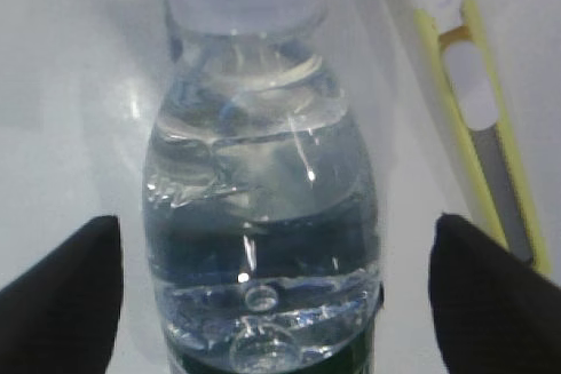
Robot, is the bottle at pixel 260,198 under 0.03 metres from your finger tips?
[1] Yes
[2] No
1
